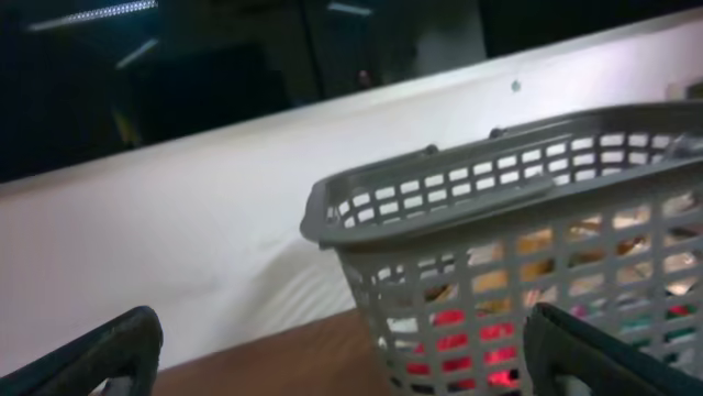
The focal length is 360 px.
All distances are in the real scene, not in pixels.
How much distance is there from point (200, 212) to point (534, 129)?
1.799ft

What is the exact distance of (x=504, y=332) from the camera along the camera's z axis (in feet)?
0.926

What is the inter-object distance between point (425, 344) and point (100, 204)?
0.568m

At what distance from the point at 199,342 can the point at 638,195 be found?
67.5 cm

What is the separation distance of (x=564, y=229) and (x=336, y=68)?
51.9 centimetres

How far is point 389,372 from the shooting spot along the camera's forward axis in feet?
1.074

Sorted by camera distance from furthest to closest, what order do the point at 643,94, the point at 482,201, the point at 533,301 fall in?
the point at 643,94, the point at 533,301, the point at 482,201

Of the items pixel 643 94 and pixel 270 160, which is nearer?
pixel 270 160

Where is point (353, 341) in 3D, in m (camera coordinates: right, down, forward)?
(0.001, 0.234, 0.584)

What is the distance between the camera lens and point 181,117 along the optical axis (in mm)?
630

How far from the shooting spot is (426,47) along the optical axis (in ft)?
2.229

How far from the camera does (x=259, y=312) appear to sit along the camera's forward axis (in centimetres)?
65.5

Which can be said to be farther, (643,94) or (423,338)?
(643,94)

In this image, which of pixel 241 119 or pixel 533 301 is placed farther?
pixel 241 119

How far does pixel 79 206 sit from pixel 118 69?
23.8cm

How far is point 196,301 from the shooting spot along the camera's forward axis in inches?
24.85

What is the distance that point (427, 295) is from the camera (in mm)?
279

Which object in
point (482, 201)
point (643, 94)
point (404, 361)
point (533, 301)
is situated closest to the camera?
point (482, 201)

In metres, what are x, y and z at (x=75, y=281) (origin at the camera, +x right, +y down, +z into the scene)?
(-0.464, 0.137, 0.590)

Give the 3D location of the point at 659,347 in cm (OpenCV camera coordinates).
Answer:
(25.4, 12.3, 29.3)

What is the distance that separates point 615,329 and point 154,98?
0.708 meters

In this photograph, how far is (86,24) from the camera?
58.4 centimetres

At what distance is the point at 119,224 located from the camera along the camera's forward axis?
59.0 cm
